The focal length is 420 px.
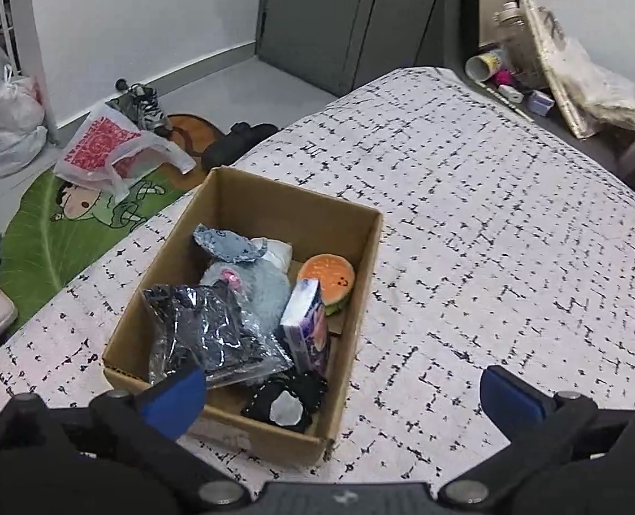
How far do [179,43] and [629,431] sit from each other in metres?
1.574

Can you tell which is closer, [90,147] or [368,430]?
[368,430]

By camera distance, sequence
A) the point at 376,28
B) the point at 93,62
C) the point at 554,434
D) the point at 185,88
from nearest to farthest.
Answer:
the point at 554,434, the point at 93,62, the point at 376,28, the point at 185,88

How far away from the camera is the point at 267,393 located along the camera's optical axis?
0.971 ft

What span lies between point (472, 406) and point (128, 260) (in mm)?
348

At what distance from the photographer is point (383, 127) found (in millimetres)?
573

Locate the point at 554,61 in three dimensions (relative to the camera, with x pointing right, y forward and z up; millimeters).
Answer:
(503, 734, 432)

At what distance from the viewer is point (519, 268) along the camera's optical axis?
441mm

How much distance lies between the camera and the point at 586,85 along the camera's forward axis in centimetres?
72.5

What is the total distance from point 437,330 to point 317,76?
1380 mm

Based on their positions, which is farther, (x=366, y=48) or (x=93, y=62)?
(x=366, y=48)

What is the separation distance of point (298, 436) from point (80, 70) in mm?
1286

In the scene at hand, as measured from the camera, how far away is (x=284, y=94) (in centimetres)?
147.8

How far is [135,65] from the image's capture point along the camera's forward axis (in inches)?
47.75

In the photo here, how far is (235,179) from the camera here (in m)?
0.357

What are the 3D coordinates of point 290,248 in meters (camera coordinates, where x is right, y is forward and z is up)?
(-0.025, 0.391, 0.009)

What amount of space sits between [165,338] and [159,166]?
3.150ft

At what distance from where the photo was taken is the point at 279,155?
503 mm

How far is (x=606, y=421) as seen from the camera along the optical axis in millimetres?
76

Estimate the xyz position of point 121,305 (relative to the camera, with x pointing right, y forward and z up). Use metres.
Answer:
(-0.176, 0.346, -0.042)

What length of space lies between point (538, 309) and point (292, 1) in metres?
1.460

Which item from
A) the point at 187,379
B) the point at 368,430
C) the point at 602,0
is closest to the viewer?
the point at 187,379

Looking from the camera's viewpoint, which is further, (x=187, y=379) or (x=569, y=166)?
(x=569, y=166)
